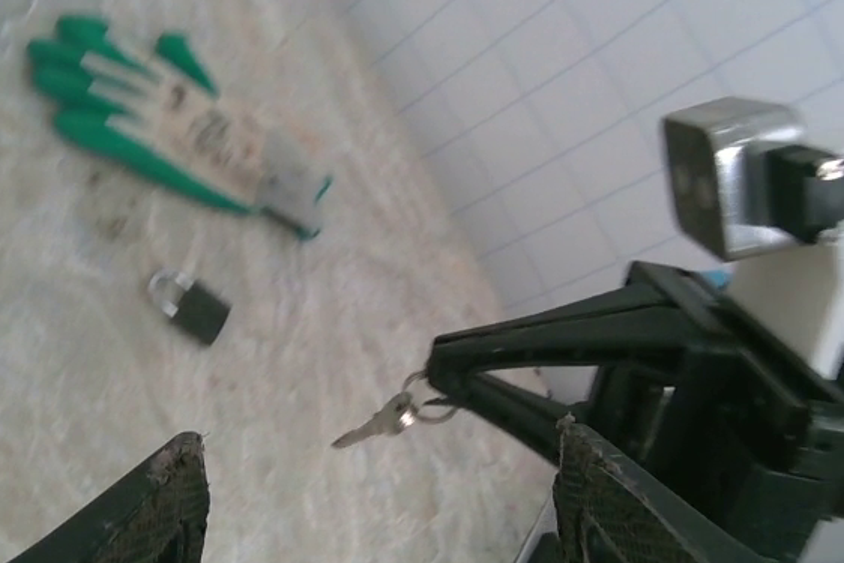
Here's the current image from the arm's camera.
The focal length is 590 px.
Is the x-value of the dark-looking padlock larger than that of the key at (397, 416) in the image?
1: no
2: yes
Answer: 1
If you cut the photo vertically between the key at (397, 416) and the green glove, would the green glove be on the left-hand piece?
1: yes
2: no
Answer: 1
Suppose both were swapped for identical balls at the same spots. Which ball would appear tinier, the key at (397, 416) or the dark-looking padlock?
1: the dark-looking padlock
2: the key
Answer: 1
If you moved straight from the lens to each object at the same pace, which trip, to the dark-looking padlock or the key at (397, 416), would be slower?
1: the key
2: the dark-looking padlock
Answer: 2
